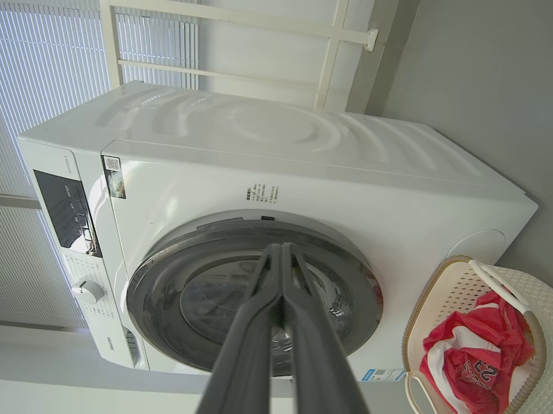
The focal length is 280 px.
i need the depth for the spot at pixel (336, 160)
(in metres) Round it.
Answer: It's about 0.50 m away.
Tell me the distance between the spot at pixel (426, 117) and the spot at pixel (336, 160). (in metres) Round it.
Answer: About 0.54 m.
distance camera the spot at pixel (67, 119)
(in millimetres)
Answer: 492 mm from the camera.
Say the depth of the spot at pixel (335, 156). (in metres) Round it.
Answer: Estimated at 0.52 m.
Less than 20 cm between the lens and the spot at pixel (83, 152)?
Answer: No.
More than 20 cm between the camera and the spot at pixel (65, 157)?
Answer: Yes.
